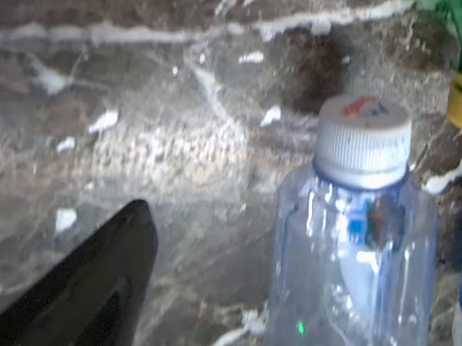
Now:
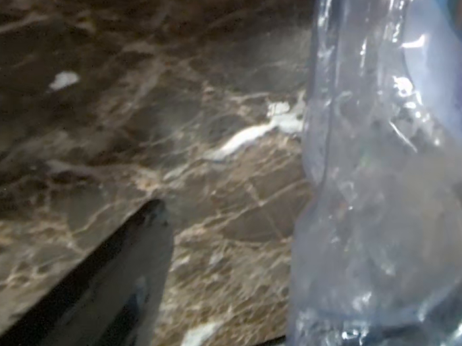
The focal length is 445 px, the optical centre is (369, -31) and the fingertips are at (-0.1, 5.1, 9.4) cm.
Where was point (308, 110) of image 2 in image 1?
[270, 315]
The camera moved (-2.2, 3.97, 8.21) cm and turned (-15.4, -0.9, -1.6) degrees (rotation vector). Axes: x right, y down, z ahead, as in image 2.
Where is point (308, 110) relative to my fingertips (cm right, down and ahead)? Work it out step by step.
Same point in image 1: (270, 315)
Lens distortion: small, but non-square pixels can throw off triangulation
Depth by eye ≈ 10.0 cm
Right of the camera ≈ -1.4 cm
Down from the camera ≈ 3.0 cm
Offset = (right, down, depth) − fingertips = (-1.4, 3.0, 10.0) − (-0.1, 5.1, 9.4) = (-1.3, -2.1, 0.6) cm
Between the fingers? maybe
